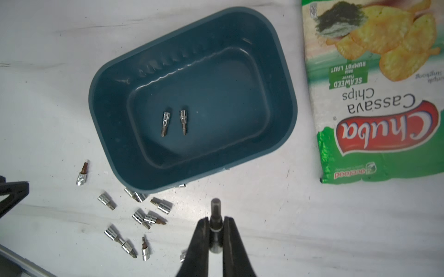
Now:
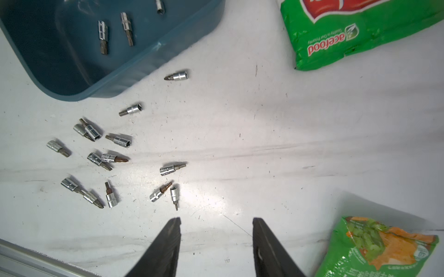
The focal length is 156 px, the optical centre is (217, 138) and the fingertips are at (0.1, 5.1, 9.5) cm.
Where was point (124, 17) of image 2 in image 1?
[184, 114]
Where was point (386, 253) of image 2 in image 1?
out of view
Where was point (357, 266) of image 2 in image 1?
out of view
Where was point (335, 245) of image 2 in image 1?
out of view
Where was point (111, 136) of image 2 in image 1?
[155, 202]
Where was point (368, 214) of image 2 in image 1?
out of view
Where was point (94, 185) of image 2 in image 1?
[131, 236]
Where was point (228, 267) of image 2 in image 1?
out of view
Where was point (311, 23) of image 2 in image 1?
[340, 155]
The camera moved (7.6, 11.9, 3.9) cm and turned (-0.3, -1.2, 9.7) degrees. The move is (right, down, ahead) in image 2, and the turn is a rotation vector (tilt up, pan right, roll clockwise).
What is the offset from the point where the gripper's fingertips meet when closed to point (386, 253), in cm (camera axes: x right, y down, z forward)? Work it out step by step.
Match in image 1: out of view, so can't triangulate
Estimated depth ≈ 19.2 cm
Right of the camera ≈ 21.1 cm
Down from the camera ≈ 13.3 cm
From the fingertips = (right, down, depth) − fingertips = (21.1, 13.3, 19.2) − (0.1, 5.1, 9.5) = (21.0, 8.2, 9.7) cm
Would the fingertips close on that exact spot? no
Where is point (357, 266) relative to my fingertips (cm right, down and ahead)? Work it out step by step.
Match in image 1: out of view, so can't triangulate
Estimated depth ≈ 19.7 cm
Right of the camera ≈ 17.9 cm
Down from the camera ≈ 15.2 cm
From the fingertips = (right, down, depth) − fingertips = (17.9, 15.2, 19.7) − (0.1, 5.1, 9.5) = (17.8, 10.1, 10.2) cm
Would the fingertips close on that exact spot? no
